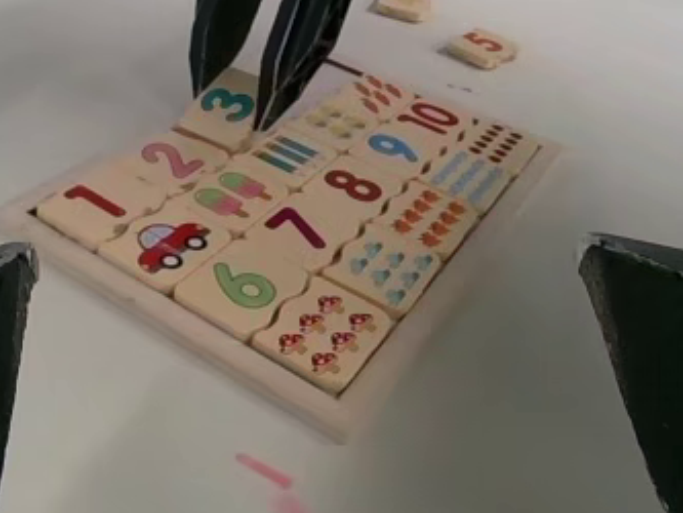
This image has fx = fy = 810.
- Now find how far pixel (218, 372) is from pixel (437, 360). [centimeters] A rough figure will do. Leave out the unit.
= 6
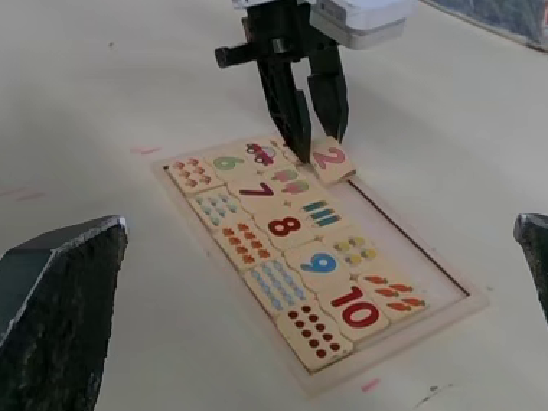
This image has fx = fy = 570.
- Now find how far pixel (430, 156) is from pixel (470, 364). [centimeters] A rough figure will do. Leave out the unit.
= 19
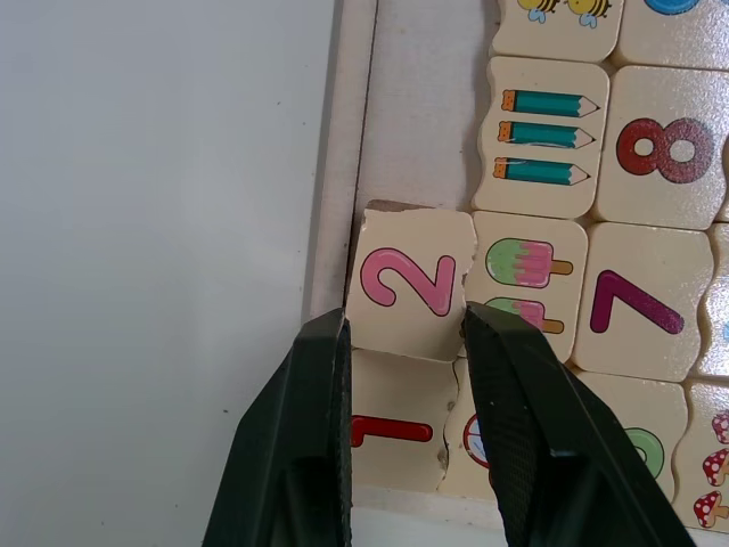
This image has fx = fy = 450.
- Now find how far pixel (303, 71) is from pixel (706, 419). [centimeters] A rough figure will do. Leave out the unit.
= 13
